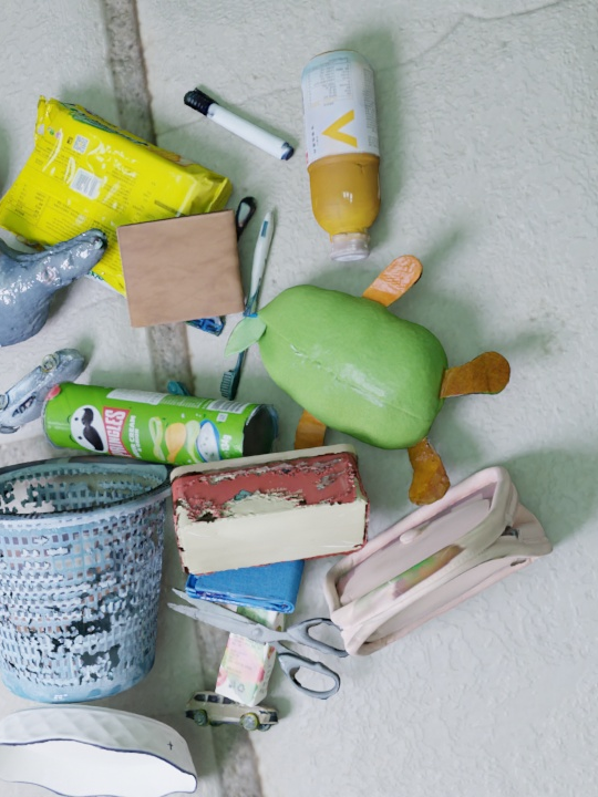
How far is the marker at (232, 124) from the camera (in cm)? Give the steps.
Edges: (186, 92), (291, 156)
True size across the view ≈ 12.3 cm
Apparent size = √((291 - 186)² + (156 - 92)²) = 123 px
Focal length ≈ 1020 px
Depth = focal length × true size / apparent size = 1020 × 12.3 / 123 = 102.0 cm
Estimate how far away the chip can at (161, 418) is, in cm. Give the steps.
Edges: (42, 414), (274, 441)
True size across the view ≈ 22.6 cm
Apparent size = √((274 - 42)² + (441 - 414)²) = 234 px
Depth = focal length × true size / apparent size = 1020 × 22.6 / 234 = 98.5 cm
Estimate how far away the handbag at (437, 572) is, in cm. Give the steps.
Edges: (332, 620), (529, 509)
True size across the view ≈ 18.5 cm
Apparent size = √((529 - 332)² + (620 - 509)²) = 226 px
Depth = focal length × true size / apparent size = 1020 × 18.5 / 226 = 83.5 cm
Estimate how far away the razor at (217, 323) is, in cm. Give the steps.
Edges: (255, 199), (199, 330)
True size across the view ≈ 14.2 cm
Apparent size = √((255 - 199)² + (330 - 199)²) = 142 px
Depth = focal length × true size / apparent size = 1020 × 14.2 / 142 = 102.0 cm
